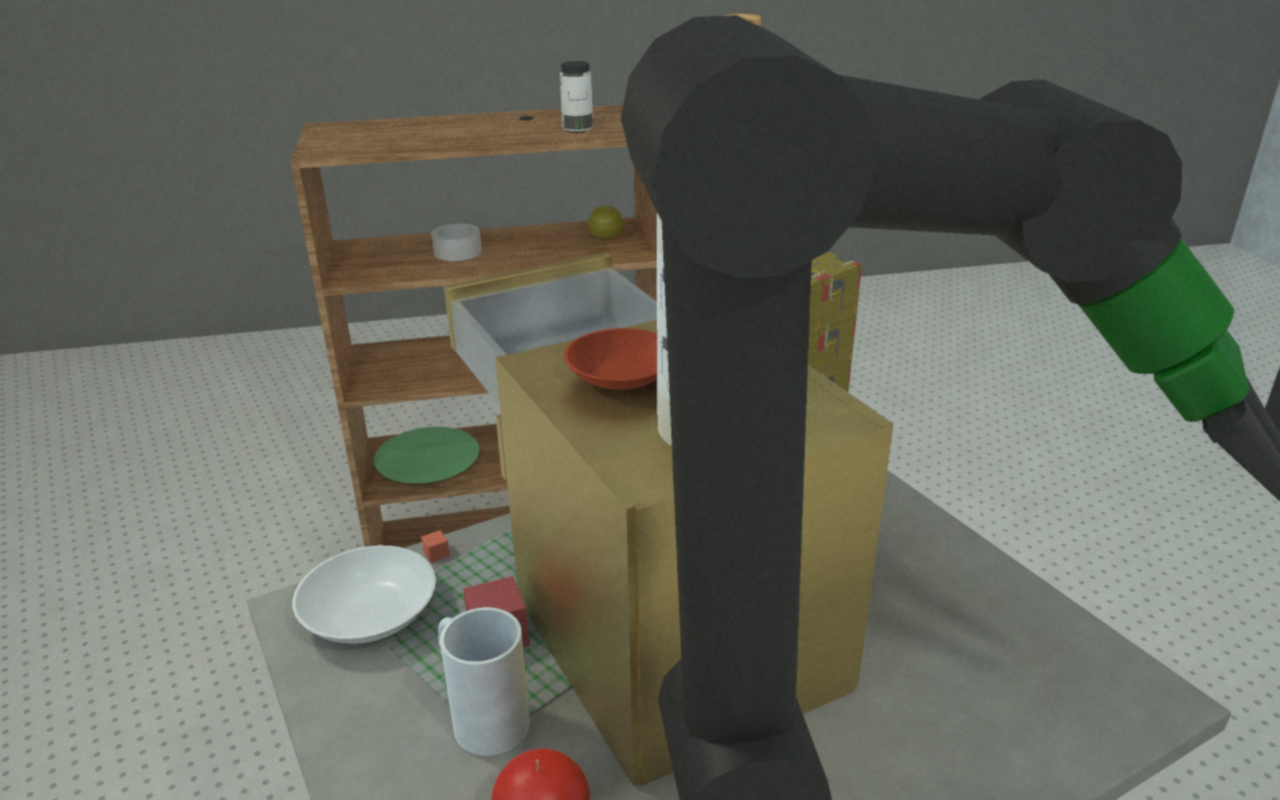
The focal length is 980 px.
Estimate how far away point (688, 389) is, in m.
0.49
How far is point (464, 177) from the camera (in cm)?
362.1
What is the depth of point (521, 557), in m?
1.01
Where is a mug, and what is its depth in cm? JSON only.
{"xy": [487, 684], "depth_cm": 84.2}
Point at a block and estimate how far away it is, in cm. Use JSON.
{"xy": [435, 546], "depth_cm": 111.7}
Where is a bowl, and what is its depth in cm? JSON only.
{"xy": [614, 358], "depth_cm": 90.2}
